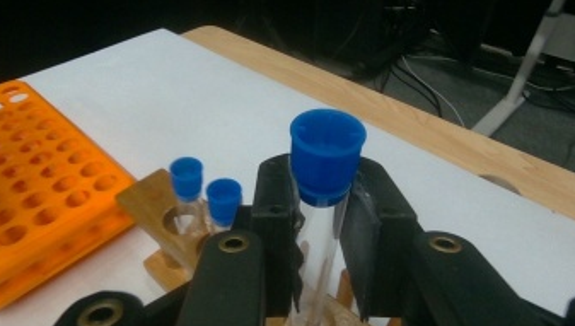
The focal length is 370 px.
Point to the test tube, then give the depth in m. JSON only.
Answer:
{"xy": [323, 219], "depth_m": 0.083}

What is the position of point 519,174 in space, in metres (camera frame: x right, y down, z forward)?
(0.243, 0.013, 0.391)

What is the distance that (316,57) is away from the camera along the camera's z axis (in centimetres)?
166.5

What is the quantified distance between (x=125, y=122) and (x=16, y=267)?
0.224 m

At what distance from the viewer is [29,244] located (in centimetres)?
23.6

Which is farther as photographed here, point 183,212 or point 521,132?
point 521,132

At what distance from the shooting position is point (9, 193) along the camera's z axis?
27.0 centimetres

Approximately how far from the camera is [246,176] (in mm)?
356

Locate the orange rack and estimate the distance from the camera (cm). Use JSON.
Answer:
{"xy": [14, 176], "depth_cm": 29.4}

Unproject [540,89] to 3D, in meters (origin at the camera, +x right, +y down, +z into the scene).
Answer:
(1.142, -0.333, 1.691)

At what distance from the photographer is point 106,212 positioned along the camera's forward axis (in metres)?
0.266

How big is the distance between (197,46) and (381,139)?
1.092 ft

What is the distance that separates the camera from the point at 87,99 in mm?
457

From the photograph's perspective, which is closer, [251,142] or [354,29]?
[251,142]

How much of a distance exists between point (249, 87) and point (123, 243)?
0.851 feet

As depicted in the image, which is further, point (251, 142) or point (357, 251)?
point (251, 142)

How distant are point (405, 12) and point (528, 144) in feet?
2.681

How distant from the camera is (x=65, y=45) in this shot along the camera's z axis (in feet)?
3.427

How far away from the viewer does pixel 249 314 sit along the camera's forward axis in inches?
2.06
